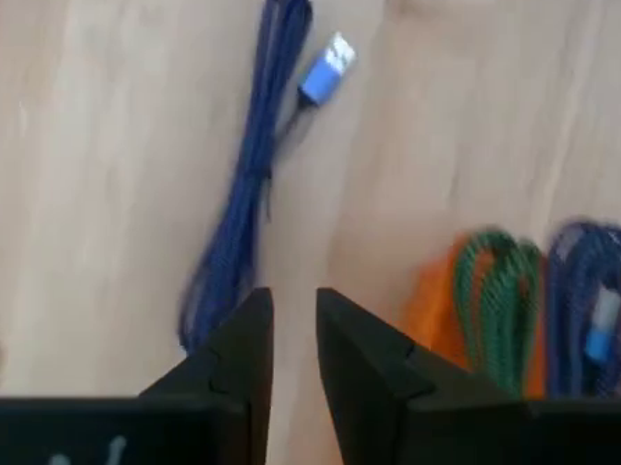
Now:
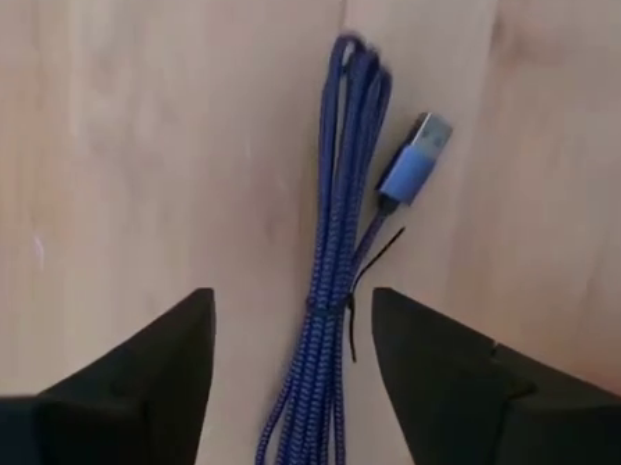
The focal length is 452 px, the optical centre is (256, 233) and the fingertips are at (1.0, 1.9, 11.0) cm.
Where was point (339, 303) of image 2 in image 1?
[260, 169]
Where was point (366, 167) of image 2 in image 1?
[290, 70]
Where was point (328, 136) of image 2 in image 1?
[263, 43]
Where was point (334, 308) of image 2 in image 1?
[255, 172]
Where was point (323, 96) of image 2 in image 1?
[262, 16]
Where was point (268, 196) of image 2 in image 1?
[215, 93]
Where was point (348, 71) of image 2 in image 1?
out of view
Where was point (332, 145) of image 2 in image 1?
[267, 51]
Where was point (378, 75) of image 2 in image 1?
[302, 1]
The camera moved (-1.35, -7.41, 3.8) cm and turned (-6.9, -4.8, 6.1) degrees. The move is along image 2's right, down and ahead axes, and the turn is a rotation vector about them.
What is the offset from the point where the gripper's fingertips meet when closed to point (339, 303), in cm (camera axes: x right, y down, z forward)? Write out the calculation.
Match in image 1: (260, 169)
Lens distortion: small
Without the rotation = (260, 169) rotated by (6.9, 4.8, -6.1) degrees = (289, 110)
Disparity in y = 110 - 303 = -193 px
Pixels from centre = 110 - 233 = -123 px
Depth = (focal length * move down - pixels from centre * move ahead) / disparity = (452 * (-7.41) - (-123) * 3.8) / (-193) = (-3349.32 - (-467.4)) / (-193) = -2881.92 / (-193) = 14.9 cm
Right of the camera = (x - centre x) * depth / focal length = (339 - 256) * 14.9 / 452 = 2.7 cm
Down from the camera = (y - centre y) * depth / focal length = (303 - 233) * 14.9 / 452 = 2.3 cm
Offset = (right, down, depth) - fingertips = (2.7, 2.3, 14.9) - (1.0, 1.9, 11.0) = (1.7, 0.4, 3.9) cm
If I closed now, would that point be between the fingertips? no
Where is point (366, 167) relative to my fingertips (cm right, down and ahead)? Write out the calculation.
Match in image 1: (290, 70)
Lens distortion: small
Without the rotation = (290, 70) rotated by (6.9, 4.8, -6.1) degrees = (310, -1)
Disparity in y = -1 - 167 = -168 px
Pixels from centre = -1 - 233 = -234 px
Depth = (focal length * move down - pixels from centre * move ahead) / disparity = (452 * (-7.41) - (-234) * 3.8) / (-168) = (-3349.32 - (-889.2)) / (-168) = -2460.12 / (-168) = 14.6 cm
Right of the camera = (x - centre x) * depth / focal length = (366 - 256) * 14.6 / 452 = 3.6 cm
Down from the camera = (y - centre y) * depth / focal length = (167 - 233) * 14.6 / 452 = -2.1 cm
Offset = (right, down, depth) - fingertips = (3.6, -2.1, 14.6) - (1.0, 1.9, 11.0) = (2.6, -4.0, 3.6) cm
If I closed now, would that point be between the fingertips? no
